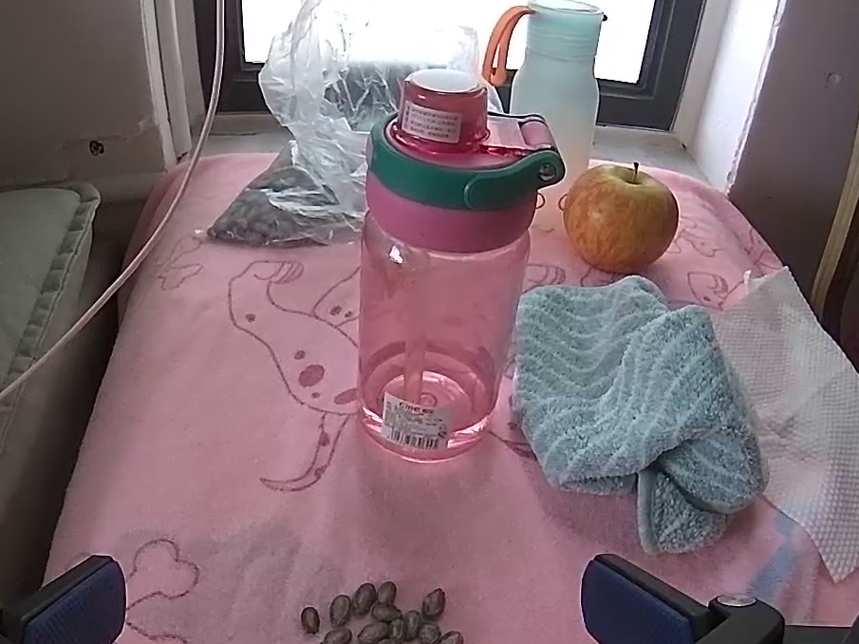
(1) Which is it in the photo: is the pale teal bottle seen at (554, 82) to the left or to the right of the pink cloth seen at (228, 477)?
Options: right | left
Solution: right
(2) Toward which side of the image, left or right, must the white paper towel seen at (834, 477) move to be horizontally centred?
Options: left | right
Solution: left
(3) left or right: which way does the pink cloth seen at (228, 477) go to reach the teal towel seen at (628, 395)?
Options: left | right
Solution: right
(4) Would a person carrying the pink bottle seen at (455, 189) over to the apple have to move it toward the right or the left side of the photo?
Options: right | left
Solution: right
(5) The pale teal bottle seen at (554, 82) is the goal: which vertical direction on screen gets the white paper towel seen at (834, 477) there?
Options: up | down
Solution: up
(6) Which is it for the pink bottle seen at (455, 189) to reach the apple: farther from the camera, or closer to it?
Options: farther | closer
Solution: farther
